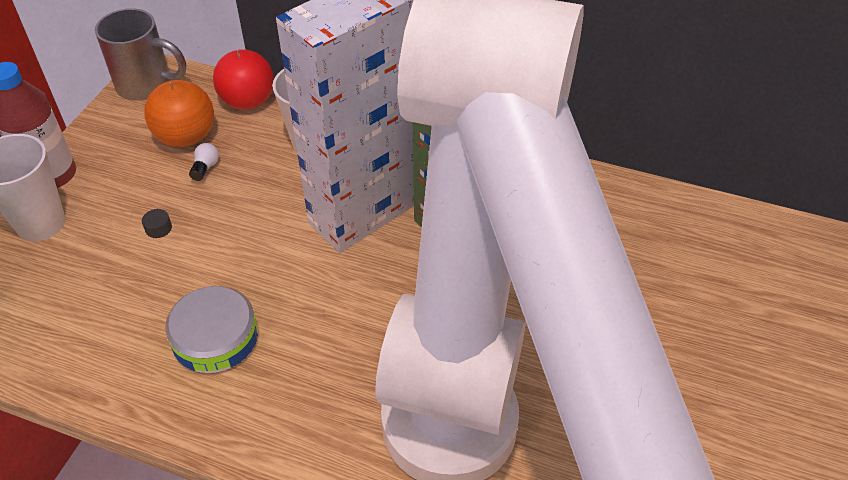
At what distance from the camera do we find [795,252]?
3.046ft

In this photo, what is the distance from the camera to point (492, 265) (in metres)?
0.620

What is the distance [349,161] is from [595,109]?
1.864 ft

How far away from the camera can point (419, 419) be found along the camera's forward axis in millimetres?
738

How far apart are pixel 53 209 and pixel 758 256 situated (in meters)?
0.758

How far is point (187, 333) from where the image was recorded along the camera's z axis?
0.820 meters

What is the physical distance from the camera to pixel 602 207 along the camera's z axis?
52.5 cm

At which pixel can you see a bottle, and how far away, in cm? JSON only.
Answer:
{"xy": [33, 120], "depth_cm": 91.9}

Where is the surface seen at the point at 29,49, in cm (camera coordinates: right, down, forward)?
(-57.5, -27.8, 125.8)

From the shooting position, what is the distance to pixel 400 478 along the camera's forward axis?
763 millimetres

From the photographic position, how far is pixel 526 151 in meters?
0.521

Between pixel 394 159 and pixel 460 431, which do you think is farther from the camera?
pixel 394 159

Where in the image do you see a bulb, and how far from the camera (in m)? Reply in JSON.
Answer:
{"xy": [203, 160], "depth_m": 0.990}

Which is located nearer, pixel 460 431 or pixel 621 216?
pixel 460 431

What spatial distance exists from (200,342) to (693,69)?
762 millimetres

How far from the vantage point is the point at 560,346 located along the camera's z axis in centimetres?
50.5

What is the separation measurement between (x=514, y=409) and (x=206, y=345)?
0.293 m

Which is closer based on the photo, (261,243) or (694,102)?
(261,243)

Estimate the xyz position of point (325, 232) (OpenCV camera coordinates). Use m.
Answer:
(-0.106, -0.008, 0.929)
